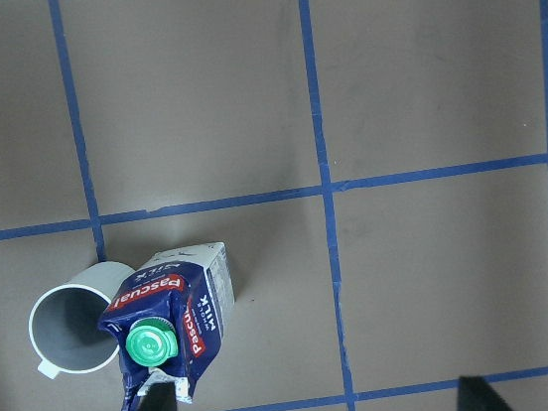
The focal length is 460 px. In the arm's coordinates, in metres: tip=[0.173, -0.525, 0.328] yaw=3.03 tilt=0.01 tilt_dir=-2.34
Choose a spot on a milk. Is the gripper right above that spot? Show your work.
Milk: pixel (170, 326)
Where the gripper would land: (289, 245)
Offset right in the picture ≈ -0.087 m
Offset up in the picture ≈ -0.026 m
Picture right, in the arm's axes = (cos(yaw), sin(yaw)) = (cos(3.03), sin(3.03)) = (-0.994, 0.111)
Picture up, in the arm's axes = (-sin(yaw), cos(yaw)) = (-0.111, -0.994)
Move = offset right × picture right + offset up × picture up = -0.087 × (-0.994, 0.111) + (-0.026) × (-0.111, -0.994) = (0.089, 0.016) m
Goal = tip + move = (0.173, -0.525) + (0.089, 0.016) = (0.262, -0.509) m
Distance to move = √(0.089² + 0.016²) = 0.090 m
Lined up (within 0.02 m)? 0.090 ≥ 0.02, so no
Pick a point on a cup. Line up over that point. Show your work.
Cup: pixel (74, 332)
Where the gripper would land: (289, 245)
Offset right in the picture ≈ -0.218 m
Offset up in the picture ≈ -0.077 m
Picture right, in the arm's axes = (cos(yaw), sin(yaw)) = (cos(3.03), sin(3.03)) = (-0.994, 0.111)
Picture up, in the arm's axes = (-sin(yaw), cos(yaw)) = (-0.111, -0.994)
Move = offset right × picture right + offset up × picture up = -0.218 × (-0.994, 0.111) + (-0.077) × (-0.111, -0.994) = (0.225, 0.052) m
Goal = tip + move = (0.173, -0.525) + (0.225, 0.052) = (0.398, -0.473) m
Distance to move = √(0.225² + 0.052²) = 0.231 m
Lined up before moving (within 0.02 m)? 0.231 ≥ 0.02, so no
